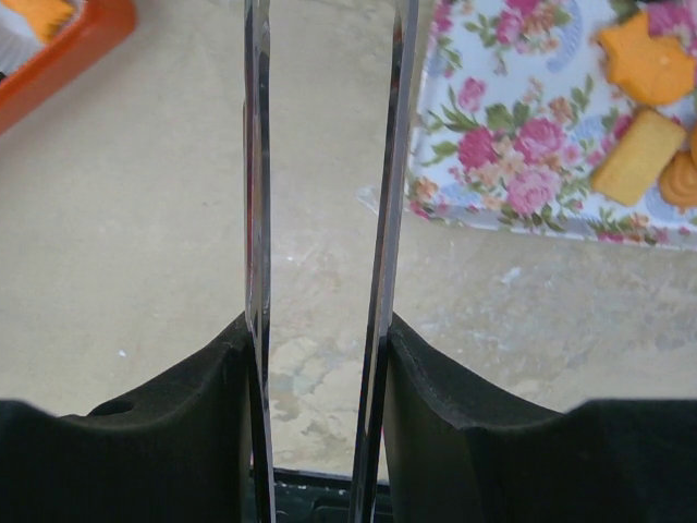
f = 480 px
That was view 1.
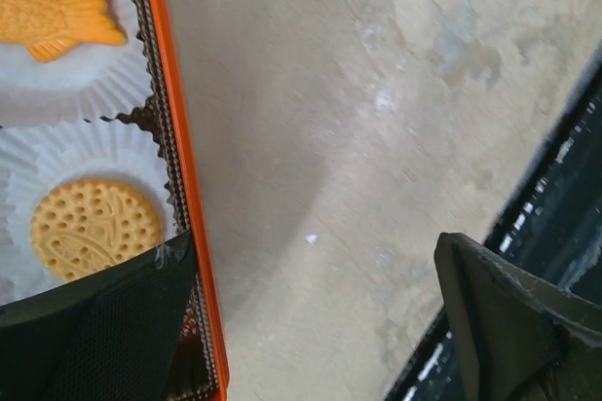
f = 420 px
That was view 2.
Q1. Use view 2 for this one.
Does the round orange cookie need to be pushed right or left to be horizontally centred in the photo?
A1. right

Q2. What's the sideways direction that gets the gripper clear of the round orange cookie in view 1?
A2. left

